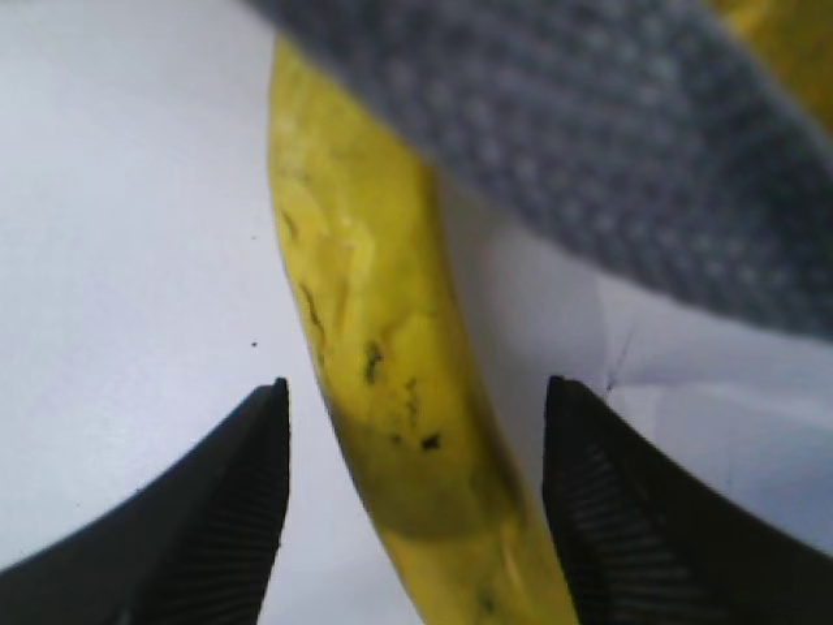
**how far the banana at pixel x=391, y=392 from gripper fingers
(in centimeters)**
1.3

